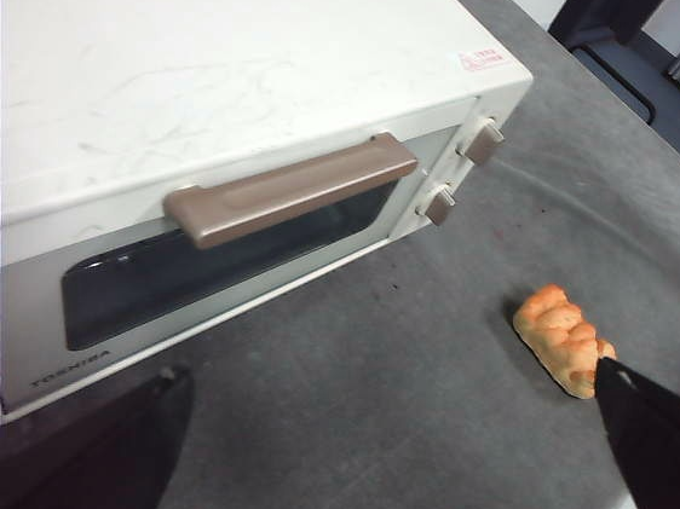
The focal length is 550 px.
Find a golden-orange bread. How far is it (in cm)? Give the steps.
Location: (549, 323)
Endpoints: (542, 363), (588, 322)
Size in pixels = √((588 - 542)² + (363 - 322)²) = 62 px
Real size ≈ 5.6 cm
Distance = focal length × real size / size in pixels = 550 × 5.6 / 62 = 49.7 cm
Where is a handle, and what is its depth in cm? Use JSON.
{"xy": [215, 214], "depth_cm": 23.3}
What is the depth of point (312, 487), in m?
0.37
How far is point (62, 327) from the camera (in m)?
0.27
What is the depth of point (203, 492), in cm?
34.4
